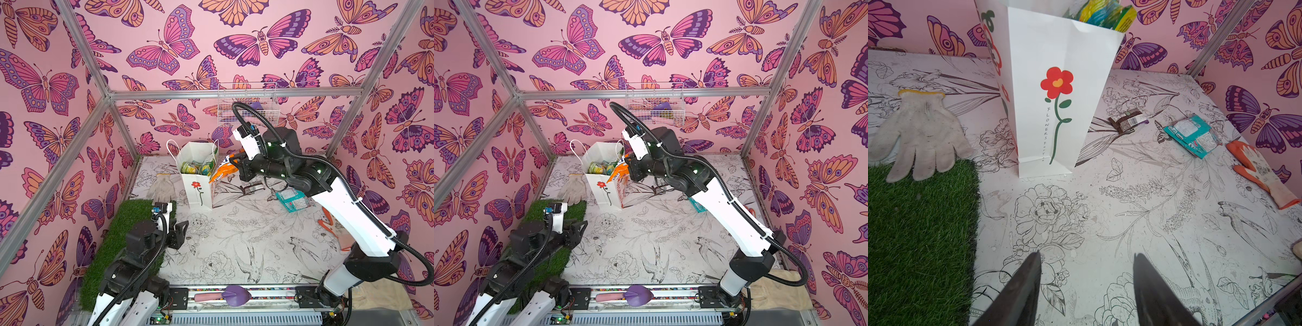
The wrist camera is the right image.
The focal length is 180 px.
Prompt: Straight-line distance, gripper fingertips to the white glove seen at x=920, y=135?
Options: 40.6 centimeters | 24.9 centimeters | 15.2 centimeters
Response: 40.6 centimeters

